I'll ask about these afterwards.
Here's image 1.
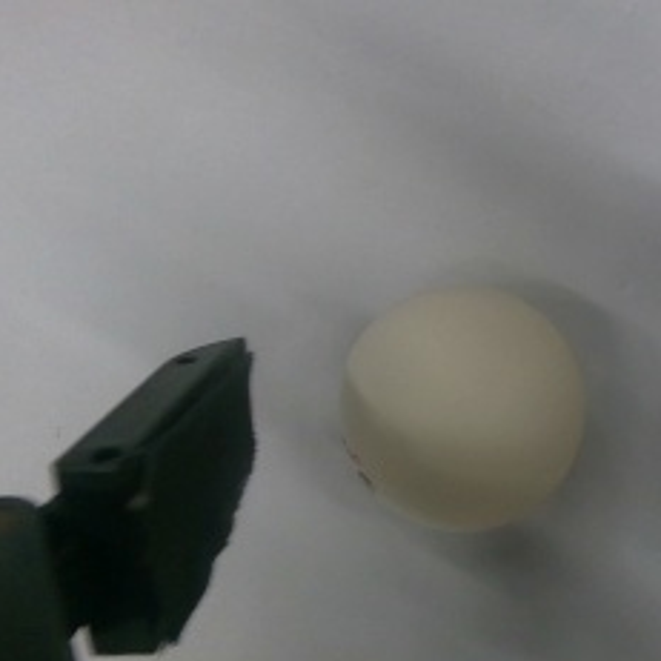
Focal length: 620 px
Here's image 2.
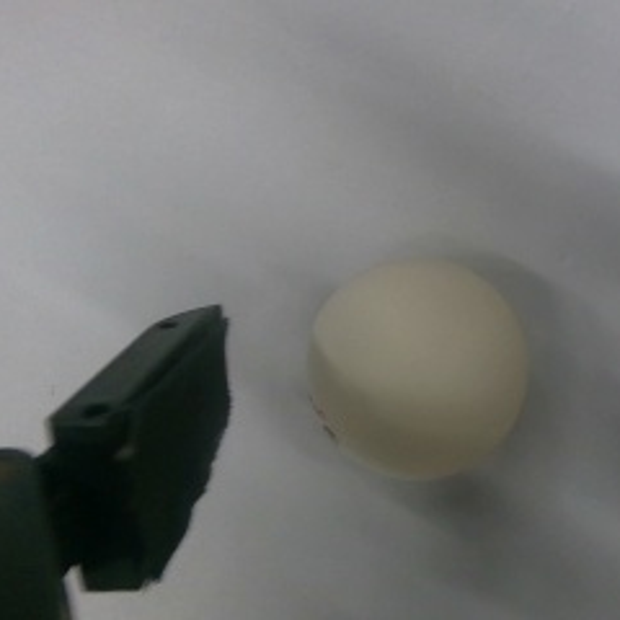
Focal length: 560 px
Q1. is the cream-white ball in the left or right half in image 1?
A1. right

